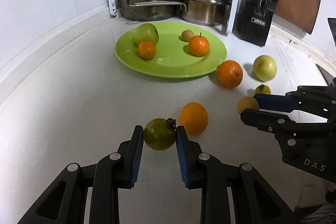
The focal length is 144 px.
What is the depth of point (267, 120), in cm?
10.3
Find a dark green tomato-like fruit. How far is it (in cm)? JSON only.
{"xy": [159, 137], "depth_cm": 11.0}
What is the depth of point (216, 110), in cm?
18.2
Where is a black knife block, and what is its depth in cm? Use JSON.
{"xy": [258, 12], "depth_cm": 27.2}
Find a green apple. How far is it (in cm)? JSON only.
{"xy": [146, 34], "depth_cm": 24.9}
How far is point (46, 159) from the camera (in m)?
0.127
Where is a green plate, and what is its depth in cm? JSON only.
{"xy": [173, 67], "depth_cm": 22.9}
